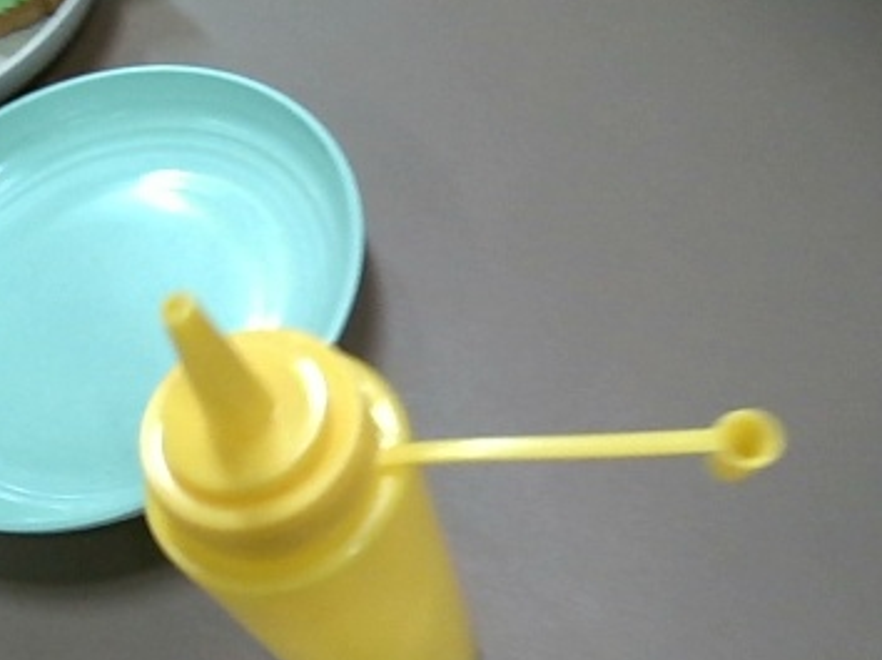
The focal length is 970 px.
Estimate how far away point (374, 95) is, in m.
0.389
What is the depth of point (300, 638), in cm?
18.5
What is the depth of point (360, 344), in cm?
33.7
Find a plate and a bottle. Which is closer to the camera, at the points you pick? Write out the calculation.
Plate: at (1, 349), depth ≈ 35.5 cm
Bottle: at (315, 541), depth ≈ 15.4 cm
Comparison: 15.4 < 35.5
Answer: bottle
